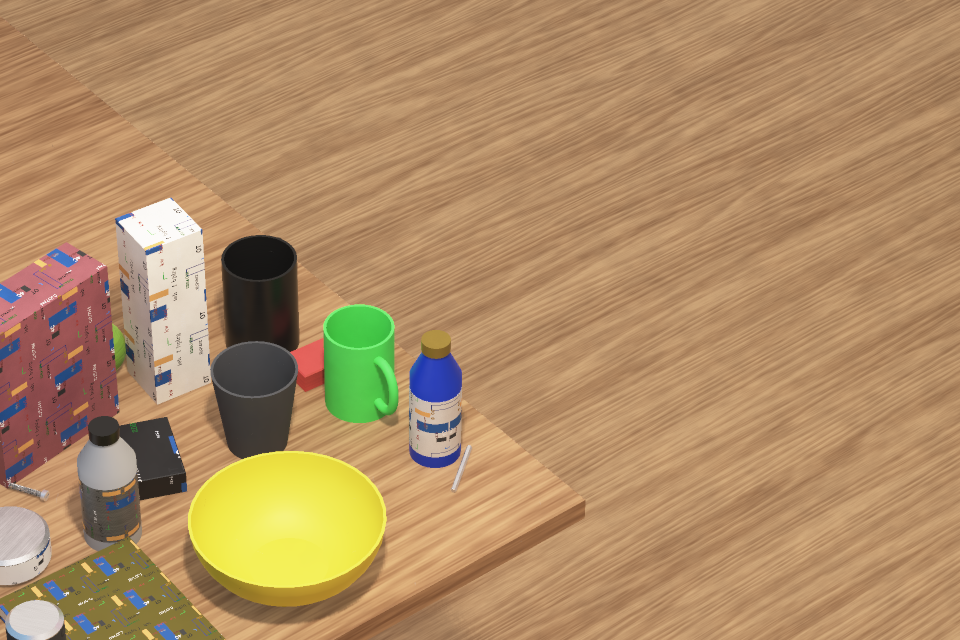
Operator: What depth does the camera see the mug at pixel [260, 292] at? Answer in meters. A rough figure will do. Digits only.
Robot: 3.0
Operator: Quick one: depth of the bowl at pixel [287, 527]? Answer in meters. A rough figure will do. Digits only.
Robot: 2.9
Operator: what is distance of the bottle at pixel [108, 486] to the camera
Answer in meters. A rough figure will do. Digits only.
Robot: 2.8
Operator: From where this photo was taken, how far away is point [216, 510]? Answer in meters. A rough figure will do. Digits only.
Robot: 2.8
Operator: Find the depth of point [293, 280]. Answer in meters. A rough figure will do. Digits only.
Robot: 3.0
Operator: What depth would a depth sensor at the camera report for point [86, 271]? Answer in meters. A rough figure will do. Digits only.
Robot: 2.9
